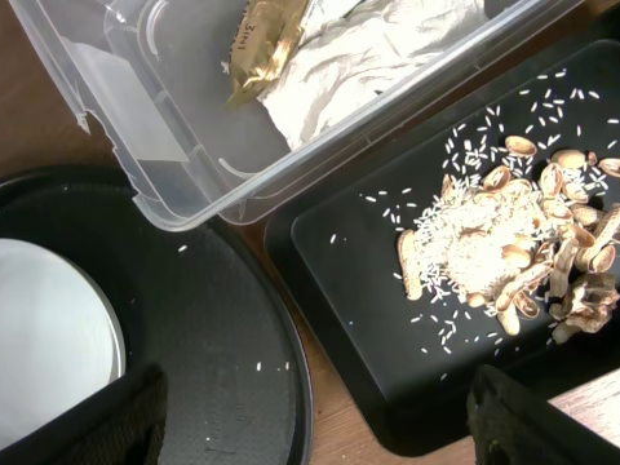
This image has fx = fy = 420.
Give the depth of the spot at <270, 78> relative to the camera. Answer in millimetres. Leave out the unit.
263
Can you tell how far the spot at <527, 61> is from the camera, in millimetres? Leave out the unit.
254
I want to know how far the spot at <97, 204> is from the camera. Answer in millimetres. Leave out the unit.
329
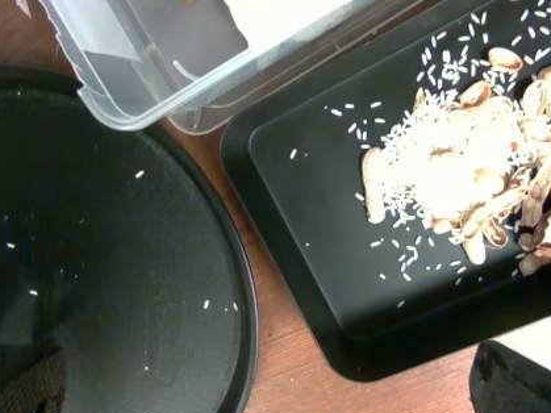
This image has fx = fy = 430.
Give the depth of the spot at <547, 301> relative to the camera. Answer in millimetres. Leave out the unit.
257
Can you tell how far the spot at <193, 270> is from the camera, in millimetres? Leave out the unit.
312
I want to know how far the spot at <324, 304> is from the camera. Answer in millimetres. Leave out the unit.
303
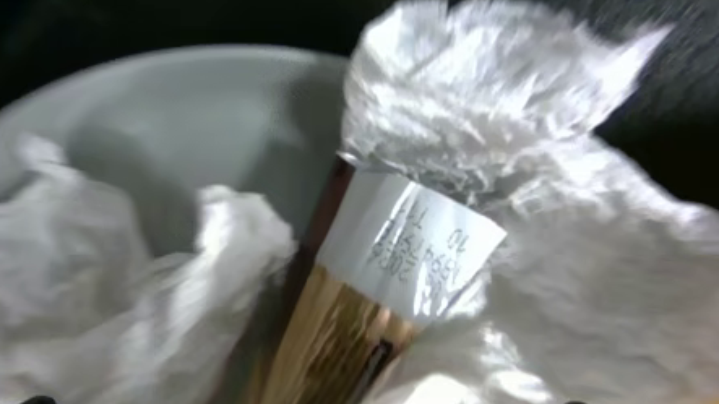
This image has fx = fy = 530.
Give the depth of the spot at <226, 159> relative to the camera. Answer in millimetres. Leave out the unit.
118
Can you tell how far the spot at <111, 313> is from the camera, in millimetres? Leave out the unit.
122
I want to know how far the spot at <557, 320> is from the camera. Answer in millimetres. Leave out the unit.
121
